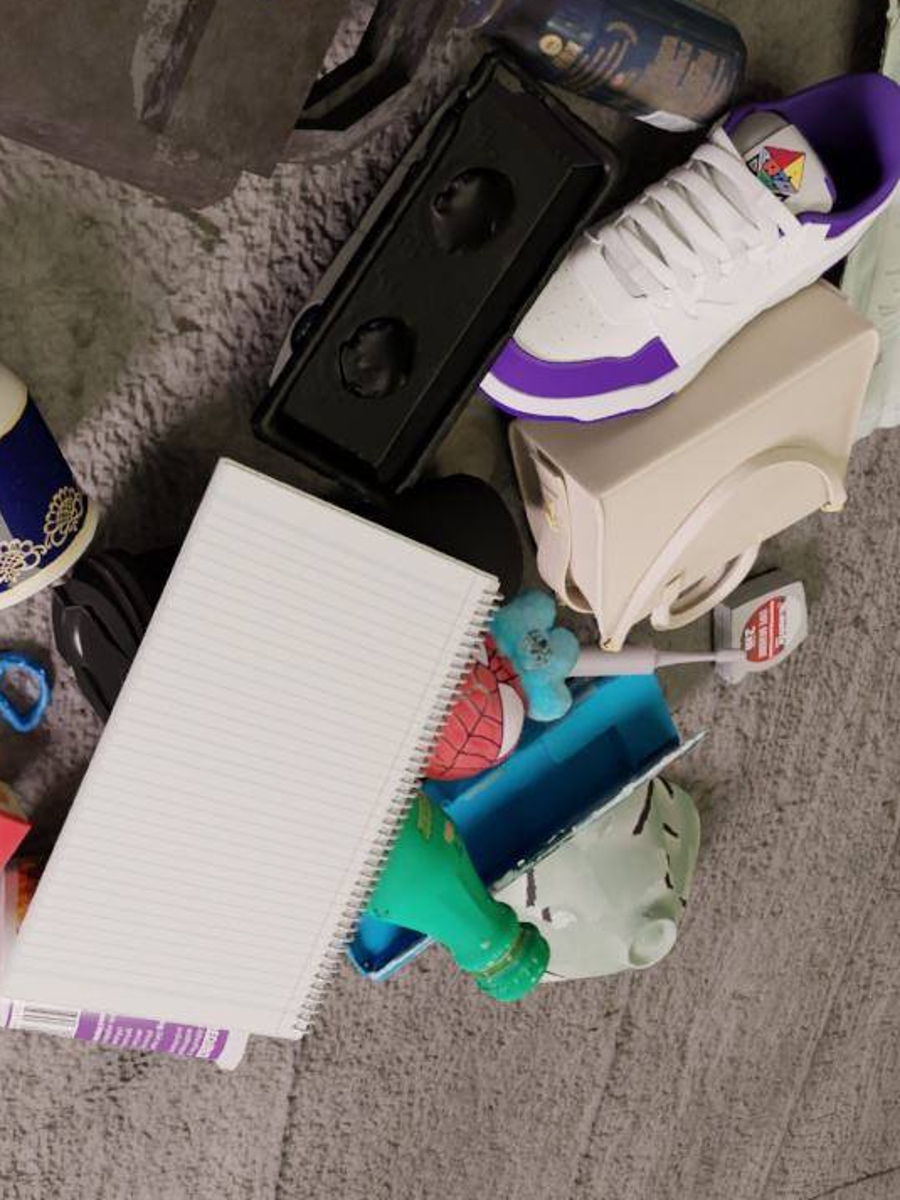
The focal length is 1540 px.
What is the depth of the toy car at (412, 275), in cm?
69.7
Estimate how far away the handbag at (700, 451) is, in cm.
84.3
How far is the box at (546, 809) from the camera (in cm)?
90.6
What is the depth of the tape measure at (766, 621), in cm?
96.0
